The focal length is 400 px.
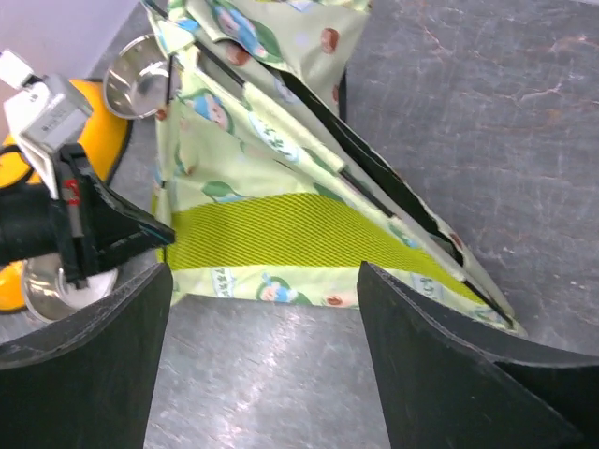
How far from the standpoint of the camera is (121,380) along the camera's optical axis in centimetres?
9.5

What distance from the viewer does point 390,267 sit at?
14.60 inches

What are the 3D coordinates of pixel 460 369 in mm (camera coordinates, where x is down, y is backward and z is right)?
(26, -73, 28)

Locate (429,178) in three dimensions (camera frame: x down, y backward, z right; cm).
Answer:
(-5.0, -44.2, 13.8)

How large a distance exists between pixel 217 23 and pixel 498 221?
32.0cm

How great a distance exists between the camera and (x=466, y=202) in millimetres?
426

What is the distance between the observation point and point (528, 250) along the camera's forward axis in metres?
0.398

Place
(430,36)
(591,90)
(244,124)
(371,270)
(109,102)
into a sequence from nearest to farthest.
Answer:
1. (371,270)
2. (244,124)
3. (591,90)
4. (430,36)
5. (109,102)

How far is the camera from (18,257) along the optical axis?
0.277 m

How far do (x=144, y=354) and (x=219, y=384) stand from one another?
349 mm

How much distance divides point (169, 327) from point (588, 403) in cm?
46.7

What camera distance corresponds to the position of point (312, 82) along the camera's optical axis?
11.30 inches

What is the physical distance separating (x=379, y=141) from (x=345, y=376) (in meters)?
0.258

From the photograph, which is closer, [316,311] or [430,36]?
[316,311]

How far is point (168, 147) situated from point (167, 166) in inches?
0.68

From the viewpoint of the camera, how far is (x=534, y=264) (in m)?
0.393

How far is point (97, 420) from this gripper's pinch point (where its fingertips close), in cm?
7.7

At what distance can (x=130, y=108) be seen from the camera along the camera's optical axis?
22.69 inches

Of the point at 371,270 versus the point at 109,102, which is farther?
the point at 109,102

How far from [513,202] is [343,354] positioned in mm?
227

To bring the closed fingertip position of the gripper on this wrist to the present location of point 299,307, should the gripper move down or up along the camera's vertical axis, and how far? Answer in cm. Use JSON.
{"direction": "down", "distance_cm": 7.1}

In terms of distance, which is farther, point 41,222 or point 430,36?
point 430,36

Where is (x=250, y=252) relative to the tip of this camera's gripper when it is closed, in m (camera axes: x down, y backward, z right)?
(0.010, -0.259, -0.037)

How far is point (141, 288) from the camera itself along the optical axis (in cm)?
11.3

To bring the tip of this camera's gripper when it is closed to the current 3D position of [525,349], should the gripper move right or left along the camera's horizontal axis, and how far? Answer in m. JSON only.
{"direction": "right", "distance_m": 0.053}

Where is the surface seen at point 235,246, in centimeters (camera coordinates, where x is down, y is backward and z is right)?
(2.2, -40.7, -6.6)

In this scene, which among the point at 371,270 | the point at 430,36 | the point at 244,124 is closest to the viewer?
the point at 371,270
